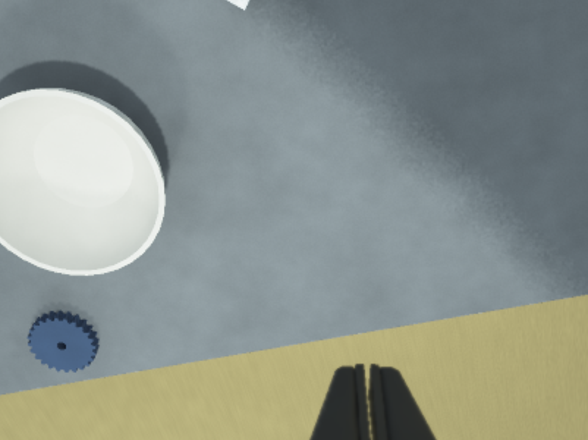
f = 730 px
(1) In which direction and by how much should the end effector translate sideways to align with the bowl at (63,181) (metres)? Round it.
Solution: 0.15 metres to the left or so.
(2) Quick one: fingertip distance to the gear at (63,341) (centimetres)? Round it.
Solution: Around 38 centimetres to the gear at (63,341).
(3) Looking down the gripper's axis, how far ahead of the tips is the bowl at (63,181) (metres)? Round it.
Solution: Something like 0.28 metres.
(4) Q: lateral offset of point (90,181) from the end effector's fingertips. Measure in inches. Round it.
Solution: 5 inches to the left, roughly.
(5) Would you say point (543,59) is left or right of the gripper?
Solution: I'm going with right.
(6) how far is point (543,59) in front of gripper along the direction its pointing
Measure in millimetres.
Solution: 277 millimetres from the fingertips.
